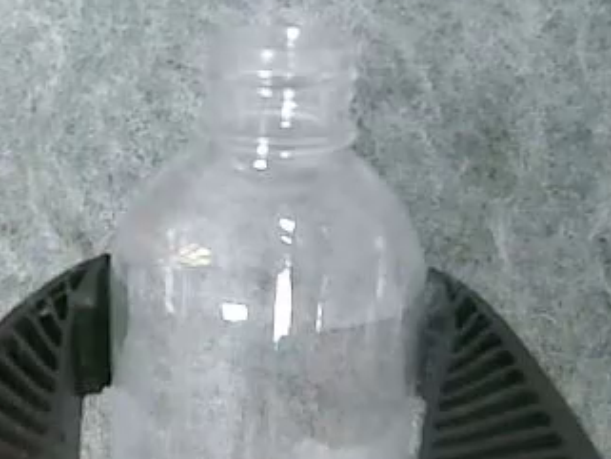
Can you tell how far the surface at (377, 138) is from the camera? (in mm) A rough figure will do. 183 mm
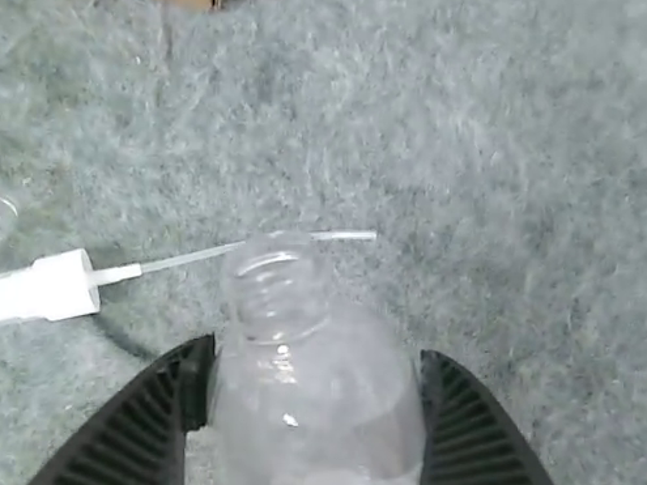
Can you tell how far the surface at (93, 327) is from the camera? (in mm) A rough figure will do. 211 mm
